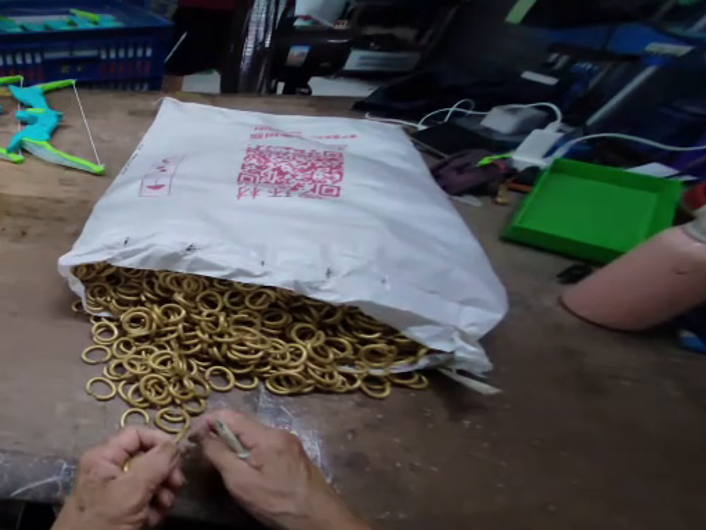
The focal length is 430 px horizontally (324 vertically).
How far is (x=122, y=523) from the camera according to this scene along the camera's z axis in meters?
0.22

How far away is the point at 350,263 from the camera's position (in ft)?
1.60

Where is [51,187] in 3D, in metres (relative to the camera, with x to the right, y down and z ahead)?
(-0.436, -0.182, 0.600)

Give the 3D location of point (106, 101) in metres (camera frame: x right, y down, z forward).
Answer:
(-0.521, -0.541, 0.953)

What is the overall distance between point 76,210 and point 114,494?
20.70 inches

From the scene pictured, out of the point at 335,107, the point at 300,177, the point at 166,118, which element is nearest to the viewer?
the point at 300,177

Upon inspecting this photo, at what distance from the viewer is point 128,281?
17.33 inches

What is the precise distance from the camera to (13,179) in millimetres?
581

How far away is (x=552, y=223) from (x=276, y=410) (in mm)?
576

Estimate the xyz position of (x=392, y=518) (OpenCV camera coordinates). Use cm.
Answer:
(3.0, 25.6, 38.9)

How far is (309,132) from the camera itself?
0.99 meters

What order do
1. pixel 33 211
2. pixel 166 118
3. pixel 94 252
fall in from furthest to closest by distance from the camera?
pixel 166 118, pixel 33 211, pixel 94 252

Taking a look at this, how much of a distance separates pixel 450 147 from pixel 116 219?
783 millimetres

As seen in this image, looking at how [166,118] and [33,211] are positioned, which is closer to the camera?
[33,211]

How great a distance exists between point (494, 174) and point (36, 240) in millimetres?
750

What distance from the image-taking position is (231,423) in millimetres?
318

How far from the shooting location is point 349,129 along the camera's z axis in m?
1.05

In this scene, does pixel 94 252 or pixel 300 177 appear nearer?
pixel 94 252

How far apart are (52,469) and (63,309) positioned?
219mm

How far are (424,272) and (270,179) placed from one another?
273 millimetres

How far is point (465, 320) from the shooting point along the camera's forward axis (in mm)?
549

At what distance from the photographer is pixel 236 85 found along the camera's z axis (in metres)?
1.19
